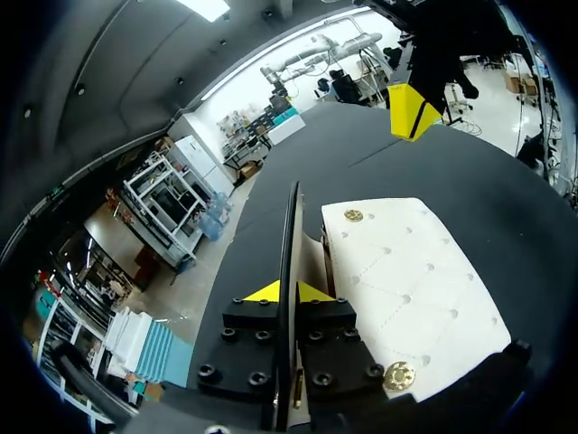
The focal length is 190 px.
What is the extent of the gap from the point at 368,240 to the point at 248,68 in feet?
19.464

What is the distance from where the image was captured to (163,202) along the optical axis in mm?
3036

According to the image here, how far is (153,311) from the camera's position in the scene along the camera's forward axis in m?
2.529

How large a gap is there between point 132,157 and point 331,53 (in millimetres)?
5164

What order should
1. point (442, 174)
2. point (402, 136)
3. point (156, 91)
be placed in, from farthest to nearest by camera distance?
1. point (156, 91)
2. point (442, 174)
3. point (402, 136)

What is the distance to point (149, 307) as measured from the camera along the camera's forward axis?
276.2 cm

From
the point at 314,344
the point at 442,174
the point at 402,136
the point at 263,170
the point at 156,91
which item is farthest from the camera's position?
the point at 156,91

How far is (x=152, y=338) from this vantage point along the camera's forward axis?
3.038ft

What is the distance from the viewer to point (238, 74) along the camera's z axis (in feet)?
13.999

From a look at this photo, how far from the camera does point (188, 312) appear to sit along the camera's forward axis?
188.1 cm

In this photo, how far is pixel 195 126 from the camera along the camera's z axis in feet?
15.142

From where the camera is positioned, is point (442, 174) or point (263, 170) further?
point (263, 170)

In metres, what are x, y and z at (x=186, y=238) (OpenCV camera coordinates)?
(-1.964, 0.447, 3.281)

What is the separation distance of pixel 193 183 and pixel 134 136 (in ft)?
7.197

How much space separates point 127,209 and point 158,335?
2.155m

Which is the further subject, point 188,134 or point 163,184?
point 188,134

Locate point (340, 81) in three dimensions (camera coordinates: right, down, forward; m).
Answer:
(1.206, -3.133, 3.597)

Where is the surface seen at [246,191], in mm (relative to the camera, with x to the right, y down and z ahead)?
(-936, -519, 4102)

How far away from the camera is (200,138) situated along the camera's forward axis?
4.585m

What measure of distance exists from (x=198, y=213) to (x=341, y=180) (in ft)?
10.909

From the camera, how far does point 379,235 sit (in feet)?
0.517

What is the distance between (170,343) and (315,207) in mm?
1572
